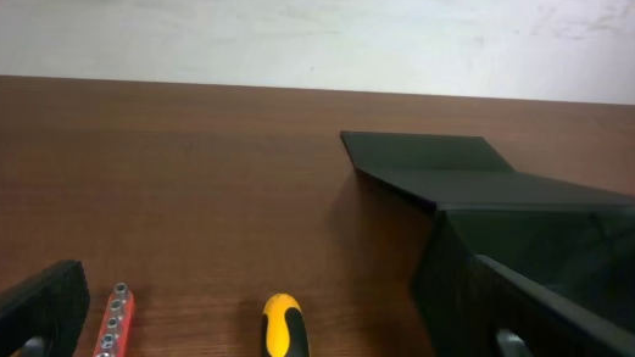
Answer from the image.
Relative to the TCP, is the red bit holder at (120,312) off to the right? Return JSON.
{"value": false}
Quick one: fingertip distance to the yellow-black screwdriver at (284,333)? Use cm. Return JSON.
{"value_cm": 16.2}
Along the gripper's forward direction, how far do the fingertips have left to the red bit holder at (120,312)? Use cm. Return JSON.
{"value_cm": 10.7}
